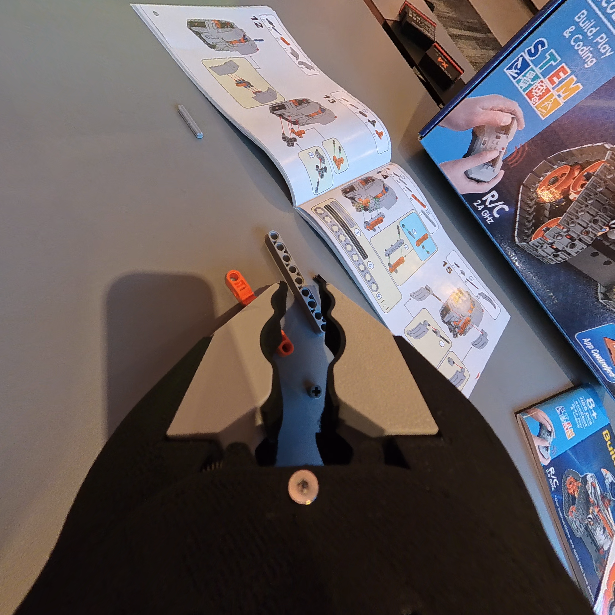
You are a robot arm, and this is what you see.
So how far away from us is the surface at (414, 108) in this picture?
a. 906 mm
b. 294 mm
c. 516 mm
b
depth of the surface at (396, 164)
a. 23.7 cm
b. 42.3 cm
a
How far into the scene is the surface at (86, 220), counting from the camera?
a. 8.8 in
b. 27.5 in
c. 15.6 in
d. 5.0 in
d
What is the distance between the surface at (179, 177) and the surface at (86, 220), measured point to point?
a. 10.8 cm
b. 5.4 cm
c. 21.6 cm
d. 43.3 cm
b
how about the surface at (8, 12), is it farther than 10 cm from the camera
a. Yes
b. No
a
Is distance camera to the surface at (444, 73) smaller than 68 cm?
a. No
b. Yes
b
